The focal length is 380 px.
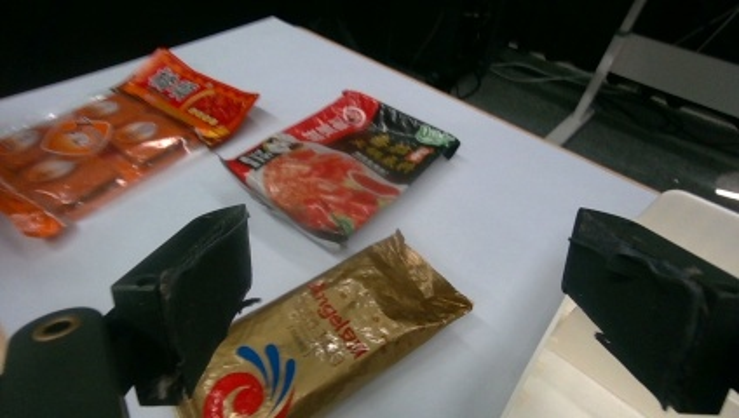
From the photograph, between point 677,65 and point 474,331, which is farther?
point 677,65

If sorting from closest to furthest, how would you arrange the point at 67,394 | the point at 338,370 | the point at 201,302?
the point at 67,394 < the point at 201,302 < the point at 338,370

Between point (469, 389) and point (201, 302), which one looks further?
point (469, 389)

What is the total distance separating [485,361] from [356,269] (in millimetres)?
113

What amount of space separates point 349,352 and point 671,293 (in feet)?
0.662

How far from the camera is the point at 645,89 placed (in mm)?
1785

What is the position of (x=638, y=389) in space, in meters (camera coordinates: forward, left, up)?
(0.236, -0.170, -0.114)

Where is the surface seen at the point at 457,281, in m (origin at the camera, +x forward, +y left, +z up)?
(0.312, -0.073, -0.060)

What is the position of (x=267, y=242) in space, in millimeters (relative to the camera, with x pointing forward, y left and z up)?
(327, 87, -30)

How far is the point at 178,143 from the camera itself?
0.391m

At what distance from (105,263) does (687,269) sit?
359 mm

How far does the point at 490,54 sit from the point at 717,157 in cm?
102.6

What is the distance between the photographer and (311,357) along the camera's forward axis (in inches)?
9.27

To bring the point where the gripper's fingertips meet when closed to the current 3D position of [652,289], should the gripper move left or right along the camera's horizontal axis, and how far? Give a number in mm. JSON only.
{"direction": "right", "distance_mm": 41}

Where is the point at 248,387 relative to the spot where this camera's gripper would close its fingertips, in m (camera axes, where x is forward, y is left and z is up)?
(0.111, 0.080, -0.100)

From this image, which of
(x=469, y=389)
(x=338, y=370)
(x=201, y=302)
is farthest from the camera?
(x=469, y=389)

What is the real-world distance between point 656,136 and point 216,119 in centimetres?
187.8

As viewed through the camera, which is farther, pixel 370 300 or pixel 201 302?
pixel 370 300

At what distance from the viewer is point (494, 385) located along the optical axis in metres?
0.256

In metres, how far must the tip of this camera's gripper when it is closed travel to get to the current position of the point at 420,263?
0.194

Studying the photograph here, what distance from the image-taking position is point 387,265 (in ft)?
0.967

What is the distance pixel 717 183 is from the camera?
144.4 cm

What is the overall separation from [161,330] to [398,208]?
1.025ft

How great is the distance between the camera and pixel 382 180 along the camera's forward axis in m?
0.358

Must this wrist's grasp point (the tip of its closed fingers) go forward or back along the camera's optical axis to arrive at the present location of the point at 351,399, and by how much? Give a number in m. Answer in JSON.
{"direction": "forward", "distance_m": 0.132}

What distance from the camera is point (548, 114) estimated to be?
1709 millimetres

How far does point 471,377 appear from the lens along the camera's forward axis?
25.9 centimetres
